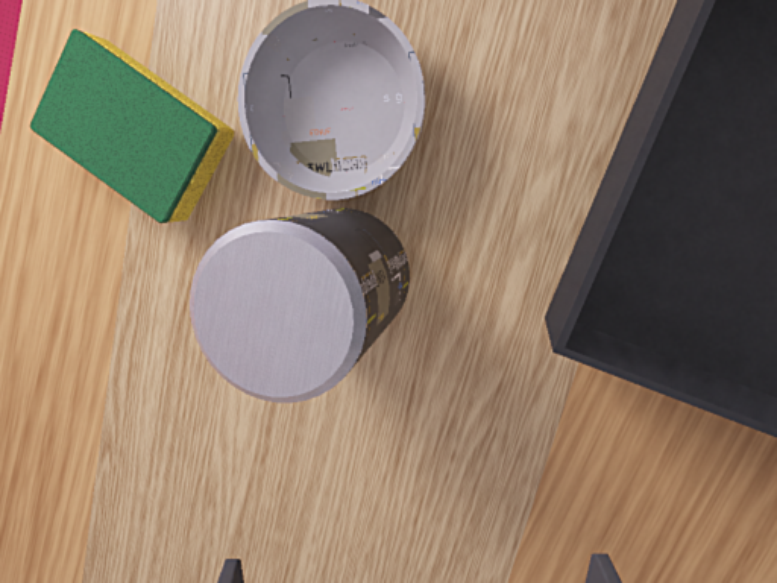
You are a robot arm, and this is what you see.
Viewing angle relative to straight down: 16°
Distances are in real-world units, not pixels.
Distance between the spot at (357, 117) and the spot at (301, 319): 0.135 meters
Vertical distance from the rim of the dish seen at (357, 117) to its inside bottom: 0.026 meters
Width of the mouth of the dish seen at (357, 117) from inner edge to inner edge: 0.088 meters
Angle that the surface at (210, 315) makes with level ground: 0°
